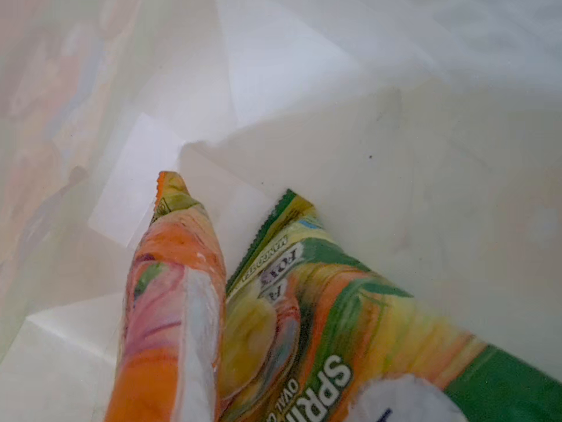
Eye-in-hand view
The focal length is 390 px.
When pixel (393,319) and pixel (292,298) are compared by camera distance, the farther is pixel (292,298).
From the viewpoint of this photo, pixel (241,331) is 7 in away.
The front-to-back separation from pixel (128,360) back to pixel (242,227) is 6 in.
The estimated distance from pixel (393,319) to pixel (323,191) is 3 in.
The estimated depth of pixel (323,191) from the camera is 8 in.
